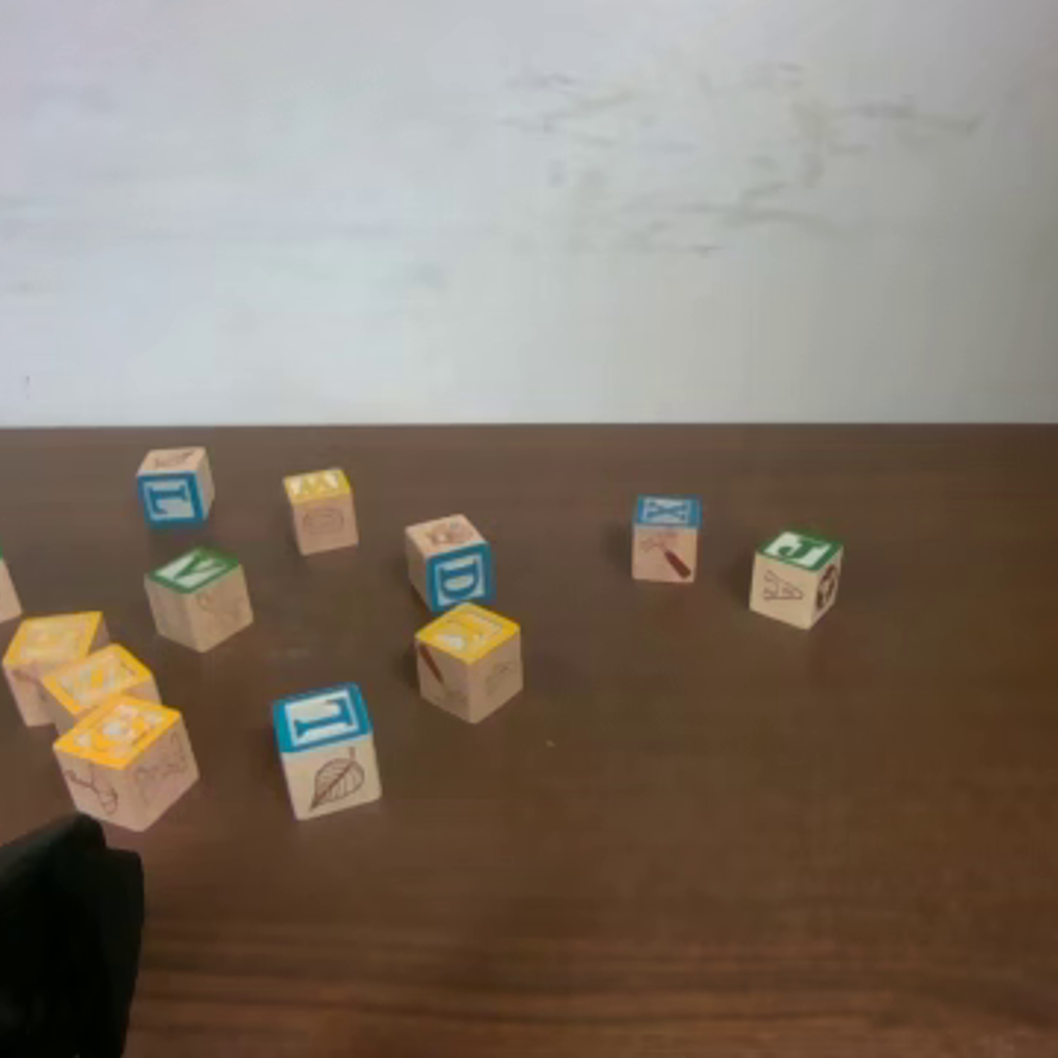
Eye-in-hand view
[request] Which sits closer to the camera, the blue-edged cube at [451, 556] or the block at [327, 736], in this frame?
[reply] That would be the block.
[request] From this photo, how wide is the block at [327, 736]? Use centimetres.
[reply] Something like 2.9 centimetres.
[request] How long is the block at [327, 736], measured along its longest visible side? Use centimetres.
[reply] Roughly 4.1 centimetres at its longest.
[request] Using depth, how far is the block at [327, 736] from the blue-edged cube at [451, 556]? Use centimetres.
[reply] Somewhere around 12.4 centimetres.
